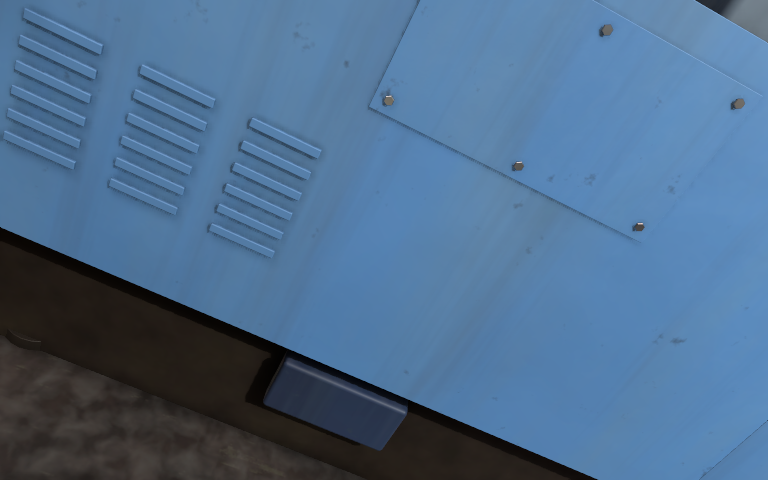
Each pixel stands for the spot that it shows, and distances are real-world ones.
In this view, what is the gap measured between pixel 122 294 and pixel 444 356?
0.562 meters

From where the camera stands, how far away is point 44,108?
30.78 inches

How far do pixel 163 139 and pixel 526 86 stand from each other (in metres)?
0.482

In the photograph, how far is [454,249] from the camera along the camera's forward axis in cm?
84.4

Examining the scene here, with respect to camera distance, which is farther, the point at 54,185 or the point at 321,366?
the point at 321,366

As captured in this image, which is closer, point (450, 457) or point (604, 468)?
point (604, 468)

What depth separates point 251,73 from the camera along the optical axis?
0.745 meters

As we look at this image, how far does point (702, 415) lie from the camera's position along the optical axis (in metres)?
0.956

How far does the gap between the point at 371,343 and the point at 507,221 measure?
0.967 feet

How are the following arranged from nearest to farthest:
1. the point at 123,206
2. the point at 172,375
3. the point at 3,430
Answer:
the point at 123,206, the point at 3,430, the point at 172,375

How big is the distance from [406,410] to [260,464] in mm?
307

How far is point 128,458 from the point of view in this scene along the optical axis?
1.007m

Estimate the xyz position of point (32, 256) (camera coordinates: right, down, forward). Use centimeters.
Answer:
(-59.4, 2.8, 99.5)

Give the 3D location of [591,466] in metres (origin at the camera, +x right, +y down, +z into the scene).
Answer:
(0.362, 0.396, 1.029)

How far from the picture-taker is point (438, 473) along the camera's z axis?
1172 mm

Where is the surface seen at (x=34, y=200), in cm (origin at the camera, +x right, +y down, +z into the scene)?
(-50.8, -5.7, 85.7)

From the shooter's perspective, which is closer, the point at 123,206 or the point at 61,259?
the point at 123,206

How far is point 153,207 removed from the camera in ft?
2.781

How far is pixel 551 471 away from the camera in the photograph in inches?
45.12

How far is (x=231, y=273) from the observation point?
892 mm

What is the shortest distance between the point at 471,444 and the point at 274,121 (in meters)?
0.722

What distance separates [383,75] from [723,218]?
0.493 meters

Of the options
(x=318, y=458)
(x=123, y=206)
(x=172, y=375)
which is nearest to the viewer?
(x=123, y=206)
